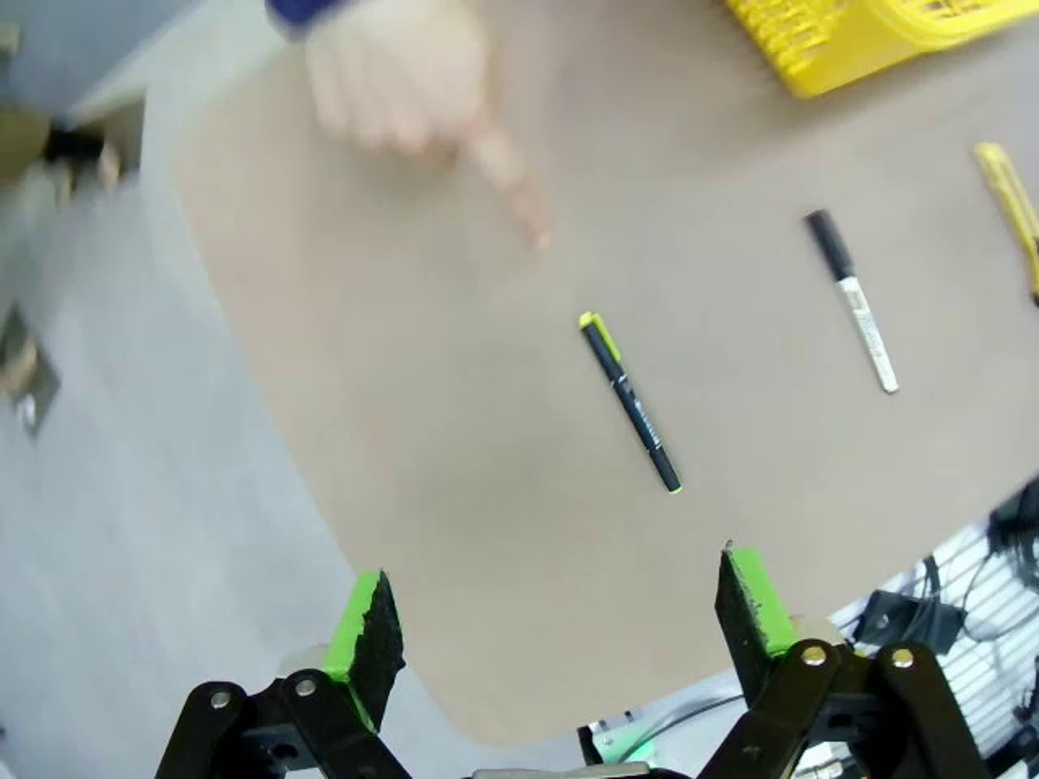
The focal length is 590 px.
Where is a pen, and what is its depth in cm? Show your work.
Location: (632, 401)
Opposite edges: (584, 313), (680, 490)
Size in the image = √((680 − 584)² + (490 − 313)²) = 201 px
True size ≈ 13.4 cm
Depth = focal length × true size ÷ size in the image = 590 × 13.4 ÷ 201 = 39.3 cm
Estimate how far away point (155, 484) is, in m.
1.407
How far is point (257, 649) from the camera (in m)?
1.428
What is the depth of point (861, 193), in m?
0.355
